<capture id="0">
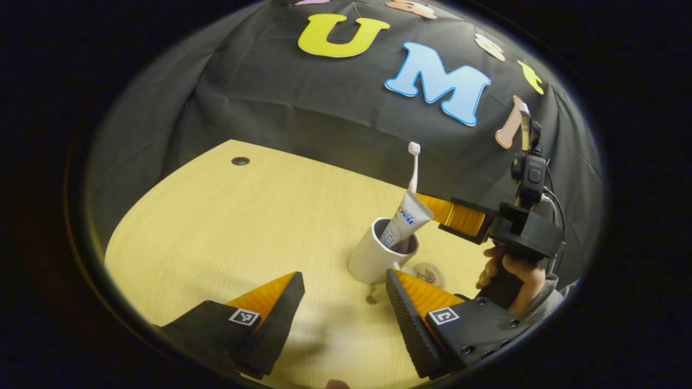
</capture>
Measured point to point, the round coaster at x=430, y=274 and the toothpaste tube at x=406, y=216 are 11.9 inches apart.
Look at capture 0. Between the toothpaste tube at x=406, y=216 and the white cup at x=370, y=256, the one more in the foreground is the toothpaste tube.
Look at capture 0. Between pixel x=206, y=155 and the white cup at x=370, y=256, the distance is 29.0 inches.
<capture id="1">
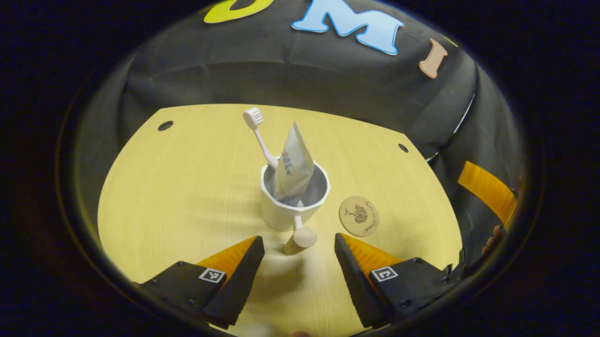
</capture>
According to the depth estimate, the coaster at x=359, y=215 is 13.3 inches from the camera.
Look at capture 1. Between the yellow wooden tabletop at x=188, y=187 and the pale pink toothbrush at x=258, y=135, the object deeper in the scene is the yellow wooden tabletop.
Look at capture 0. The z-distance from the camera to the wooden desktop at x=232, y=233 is 13.0 inches.
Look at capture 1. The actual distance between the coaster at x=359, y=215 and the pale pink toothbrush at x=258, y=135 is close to 12.1 inches.
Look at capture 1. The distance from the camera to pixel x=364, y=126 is 26.4 inches.
